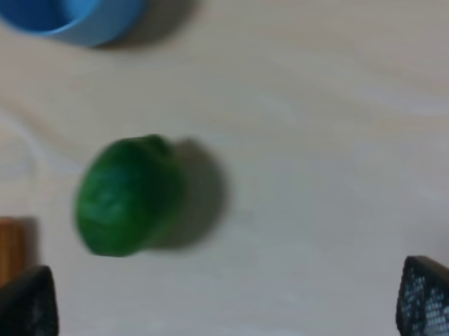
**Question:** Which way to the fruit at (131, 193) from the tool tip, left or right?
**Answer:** left

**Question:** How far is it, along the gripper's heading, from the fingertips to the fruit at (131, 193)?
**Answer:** about 146 millimetres

